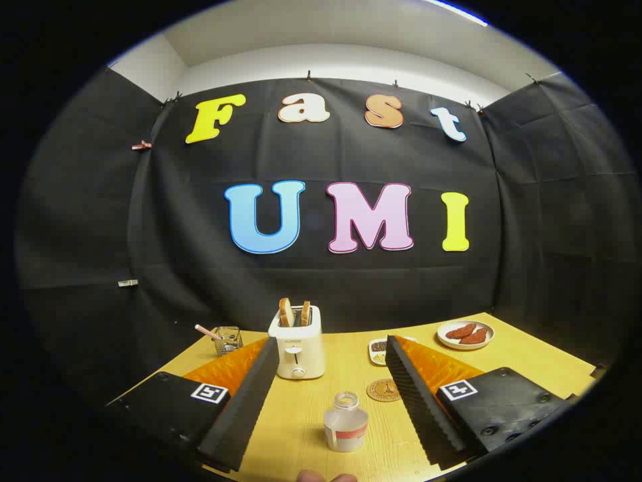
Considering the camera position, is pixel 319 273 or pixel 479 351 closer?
pixel 479 351

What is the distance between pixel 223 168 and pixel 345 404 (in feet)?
3.037

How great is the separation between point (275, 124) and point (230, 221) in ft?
1.673

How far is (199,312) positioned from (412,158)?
3.922 feet

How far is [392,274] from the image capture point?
2.750 feet

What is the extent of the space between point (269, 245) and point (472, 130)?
53.09 inches

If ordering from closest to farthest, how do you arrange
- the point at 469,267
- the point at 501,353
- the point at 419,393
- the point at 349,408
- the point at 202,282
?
1. the point at 419,393
2. the point at 349,408
3. the point at 501,353
4. the point at 202,282
5. the point at 469,267

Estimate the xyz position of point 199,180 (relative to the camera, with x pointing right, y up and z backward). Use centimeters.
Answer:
(-50.4, 28.9, -77.6)

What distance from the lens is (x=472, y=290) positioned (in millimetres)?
888

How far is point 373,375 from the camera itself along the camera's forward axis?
453mm

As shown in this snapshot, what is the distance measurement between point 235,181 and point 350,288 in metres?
0.658

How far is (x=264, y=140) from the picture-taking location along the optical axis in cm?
80.5

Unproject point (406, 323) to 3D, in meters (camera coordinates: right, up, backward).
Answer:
(0.369, -0.410, -0.843)

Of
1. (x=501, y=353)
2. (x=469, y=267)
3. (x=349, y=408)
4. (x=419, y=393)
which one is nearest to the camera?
(x=419, y=393)

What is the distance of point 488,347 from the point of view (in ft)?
1.508

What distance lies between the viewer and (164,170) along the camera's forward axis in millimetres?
754

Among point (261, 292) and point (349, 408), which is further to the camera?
point (261, 292)

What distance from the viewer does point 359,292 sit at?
824 millimetres

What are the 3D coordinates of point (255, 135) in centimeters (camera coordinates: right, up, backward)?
(-28.5, 51.2, -80.2)

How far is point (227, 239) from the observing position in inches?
30.79

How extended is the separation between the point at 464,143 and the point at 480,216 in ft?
1.574

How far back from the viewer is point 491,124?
2.883 ft
